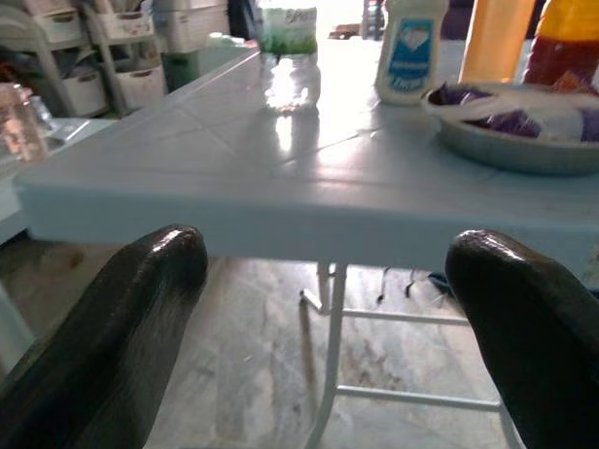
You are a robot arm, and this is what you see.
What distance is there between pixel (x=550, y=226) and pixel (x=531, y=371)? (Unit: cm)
About 17.4 centimeters
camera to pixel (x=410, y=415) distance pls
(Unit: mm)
About 919 millimeters
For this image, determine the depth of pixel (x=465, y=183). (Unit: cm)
About 25.8 centimeters
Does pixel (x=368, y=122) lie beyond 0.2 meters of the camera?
Yep
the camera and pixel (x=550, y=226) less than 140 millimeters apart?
Nope
